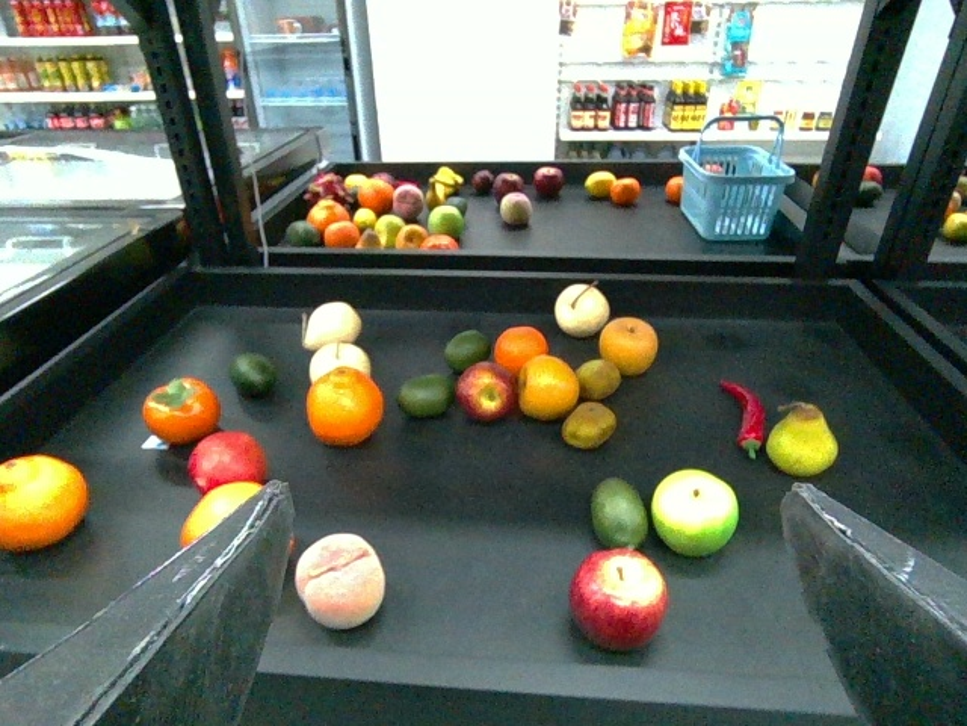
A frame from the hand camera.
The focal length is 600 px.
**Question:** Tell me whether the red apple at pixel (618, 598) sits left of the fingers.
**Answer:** No

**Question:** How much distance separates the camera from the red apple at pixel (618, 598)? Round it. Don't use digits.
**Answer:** Forty-nine centimetres

